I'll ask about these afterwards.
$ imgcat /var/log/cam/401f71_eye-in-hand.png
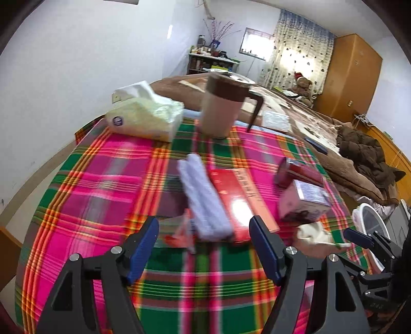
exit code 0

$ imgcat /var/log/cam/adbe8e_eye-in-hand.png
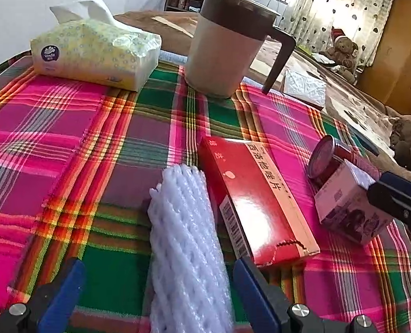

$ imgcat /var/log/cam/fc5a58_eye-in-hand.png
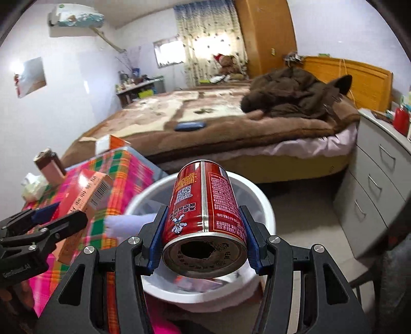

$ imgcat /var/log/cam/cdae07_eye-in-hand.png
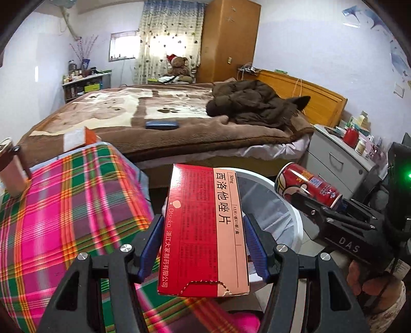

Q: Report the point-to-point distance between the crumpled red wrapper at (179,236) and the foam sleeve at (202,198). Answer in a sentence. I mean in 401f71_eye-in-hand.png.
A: A straight line from the crumpled red wrapper at (179,236) to the foam sleeve at (202,198) would be 0.052 m long.
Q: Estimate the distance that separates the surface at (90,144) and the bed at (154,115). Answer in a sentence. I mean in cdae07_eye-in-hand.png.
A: In the real scene, the surface at (90,144) and the bed at (154,115) are separated by 0.443 m, point to point.
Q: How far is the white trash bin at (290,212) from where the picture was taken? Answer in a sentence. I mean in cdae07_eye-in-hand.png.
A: The distance between the lens and the white trash bin at (290,212) is 0.275 m.
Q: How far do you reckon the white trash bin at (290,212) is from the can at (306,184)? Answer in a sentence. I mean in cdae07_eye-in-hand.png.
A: The estimated distance from the can at (306,184) to the white trash bin at (290,212) is 0.136 m.
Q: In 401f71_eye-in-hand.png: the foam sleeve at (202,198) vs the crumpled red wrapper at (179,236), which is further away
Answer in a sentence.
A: Looking at the foam sleeve at (202,198) and the crumpled red wrapper at (179,236), the one further back is the foam sleeve.
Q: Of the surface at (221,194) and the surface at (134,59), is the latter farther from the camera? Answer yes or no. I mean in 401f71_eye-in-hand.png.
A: yes
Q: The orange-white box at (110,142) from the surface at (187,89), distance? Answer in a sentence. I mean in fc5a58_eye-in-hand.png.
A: The real-world distance between the orange-white box at (110,142) and the surface at (187,89) is approximately 1.424 m.
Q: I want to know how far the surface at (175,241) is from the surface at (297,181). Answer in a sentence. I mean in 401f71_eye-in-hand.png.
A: The estimated distance from the surface at (297,181) to the surface at (175,241) is 0.173 m.
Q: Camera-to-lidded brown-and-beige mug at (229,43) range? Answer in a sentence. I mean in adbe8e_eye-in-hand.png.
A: The estimated depth of the lidded brown-and-beige mug at (229,43) from the camera is 0.253 m.
